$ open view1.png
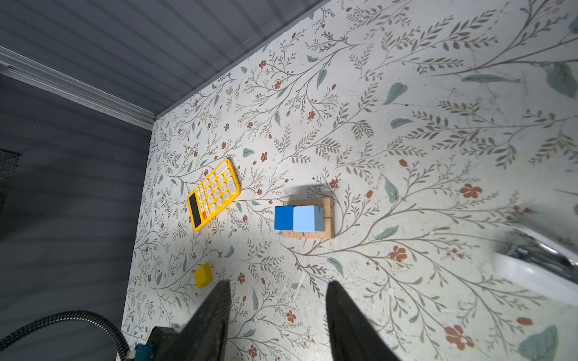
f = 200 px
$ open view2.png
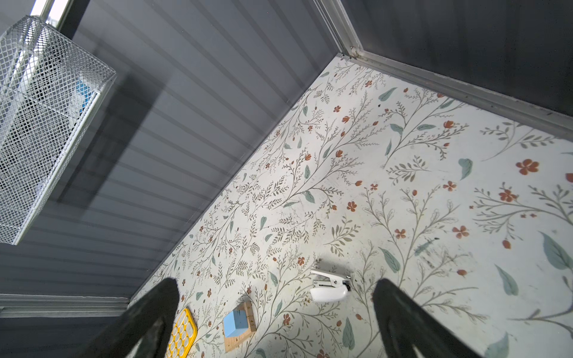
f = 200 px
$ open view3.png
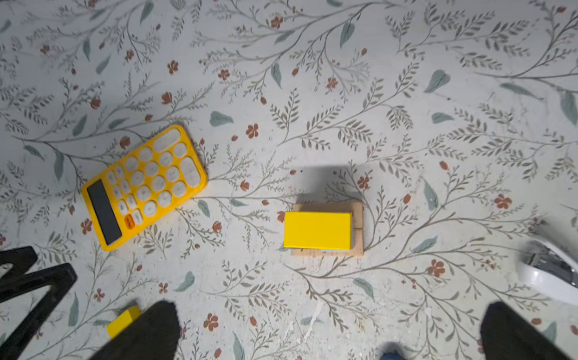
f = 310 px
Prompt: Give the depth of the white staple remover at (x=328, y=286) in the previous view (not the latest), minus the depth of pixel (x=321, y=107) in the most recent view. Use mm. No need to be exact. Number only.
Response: -60

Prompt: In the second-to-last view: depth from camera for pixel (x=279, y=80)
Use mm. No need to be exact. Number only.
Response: 536

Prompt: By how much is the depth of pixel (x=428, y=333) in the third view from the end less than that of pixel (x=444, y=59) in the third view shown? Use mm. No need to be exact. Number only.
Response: 118

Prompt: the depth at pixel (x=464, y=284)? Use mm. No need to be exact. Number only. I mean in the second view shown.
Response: 218

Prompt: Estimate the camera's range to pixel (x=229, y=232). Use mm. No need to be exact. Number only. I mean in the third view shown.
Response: 373

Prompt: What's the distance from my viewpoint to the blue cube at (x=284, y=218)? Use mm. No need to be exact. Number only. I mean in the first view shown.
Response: 267

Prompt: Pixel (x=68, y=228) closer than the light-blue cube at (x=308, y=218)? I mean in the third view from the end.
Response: No

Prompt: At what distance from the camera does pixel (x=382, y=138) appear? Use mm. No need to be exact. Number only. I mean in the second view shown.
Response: 346

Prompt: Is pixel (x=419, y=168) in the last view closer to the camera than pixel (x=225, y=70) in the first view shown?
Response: Yes

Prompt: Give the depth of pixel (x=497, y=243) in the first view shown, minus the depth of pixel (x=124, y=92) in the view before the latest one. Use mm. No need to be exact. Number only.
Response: -253

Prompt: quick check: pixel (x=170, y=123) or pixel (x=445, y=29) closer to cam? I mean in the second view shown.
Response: pixel (x=445, y=29)

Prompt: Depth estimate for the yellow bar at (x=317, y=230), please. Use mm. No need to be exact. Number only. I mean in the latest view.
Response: 283

